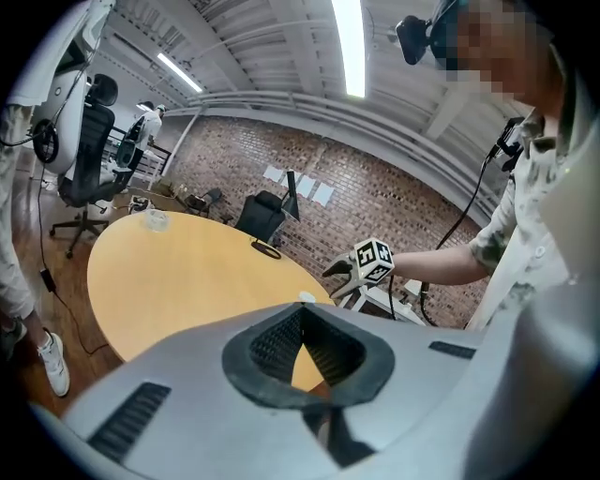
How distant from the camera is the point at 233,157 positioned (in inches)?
92.94

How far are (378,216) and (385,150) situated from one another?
102.9 centimetres

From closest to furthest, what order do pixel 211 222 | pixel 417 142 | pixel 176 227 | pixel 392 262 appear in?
pixel 392 262 < pixel 176 227 < pixel 211 222 < pixel 417 142

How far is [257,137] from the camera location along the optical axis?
2.258m

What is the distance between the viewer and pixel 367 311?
1.702 metres

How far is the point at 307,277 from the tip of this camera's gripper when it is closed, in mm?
764

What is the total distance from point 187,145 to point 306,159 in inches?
139.66

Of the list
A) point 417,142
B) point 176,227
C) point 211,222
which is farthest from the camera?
point 417,142

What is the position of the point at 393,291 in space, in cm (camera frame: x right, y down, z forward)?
(124.4, 73.1, 165.9)

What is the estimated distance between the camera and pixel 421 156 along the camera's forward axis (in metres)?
1.424

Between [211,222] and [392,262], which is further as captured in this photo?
[211,222]

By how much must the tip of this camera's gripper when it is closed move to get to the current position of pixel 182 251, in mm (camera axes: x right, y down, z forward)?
(-420, -4, 293)

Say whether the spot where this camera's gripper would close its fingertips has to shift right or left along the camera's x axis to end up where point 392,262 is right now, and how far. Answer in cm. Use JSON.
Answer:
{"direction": "right", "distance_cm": 20.8}

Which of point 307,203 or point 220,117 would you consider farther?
point 220,117

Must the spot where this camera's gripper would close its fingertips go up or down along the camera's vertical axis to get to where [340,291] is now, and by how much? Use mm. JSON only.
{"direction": "down", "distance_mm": 91}

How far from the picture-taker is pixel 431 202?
156.2 centimetres

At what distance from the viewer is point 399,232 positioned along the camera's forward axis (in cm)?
168.2

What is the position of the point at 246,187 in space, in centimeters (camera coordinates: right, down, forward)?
(-94.9, -86.4, 225.3)

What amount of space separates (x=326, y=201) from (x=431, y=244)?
1.621 meters

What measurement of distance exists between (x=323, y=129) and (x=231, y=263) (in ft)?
7.966

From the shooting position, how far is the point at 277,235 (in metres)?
2.085

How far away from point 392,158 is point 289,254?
81.91 inches

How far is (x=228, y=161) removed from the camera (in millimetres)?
2389

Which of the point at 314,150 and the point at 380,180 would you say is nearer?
the point at 380,180

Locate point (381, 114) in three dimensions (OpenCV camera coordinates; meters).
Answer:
(1.168, -1.808, 1.524)

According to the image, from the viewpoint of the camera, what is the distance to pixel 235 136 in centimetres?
238.8

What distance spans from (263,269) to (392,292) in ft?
6.039
